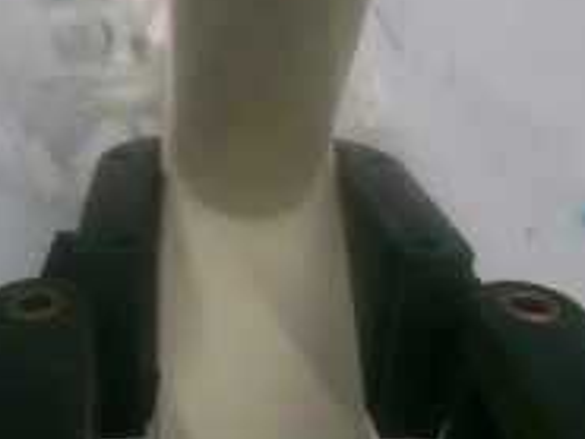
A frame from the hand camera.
Estimate the distance between the camera and the spot at pixel (124, 336). I need it in cm. Use a full sentence. Answer: Relative to the camera, the spot at pixel (124, 336) sits at a depth of 7.8 cm.
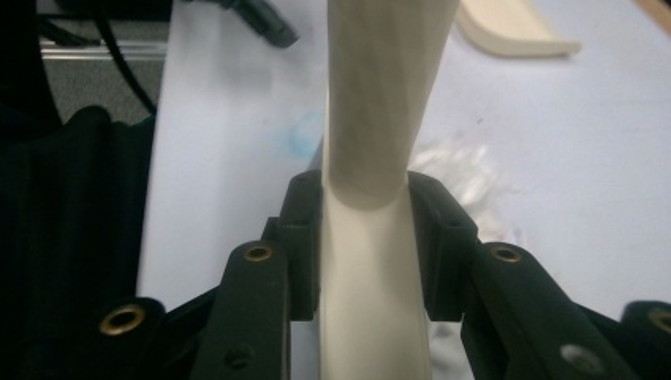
Estimate the distance between the camera and the spot at pixel (458, 238). I need it in cm. Use a full sentence. Answer: Relative to the camera, the spot at pixel (458, 238) sits at a depth of 7.8 cm.
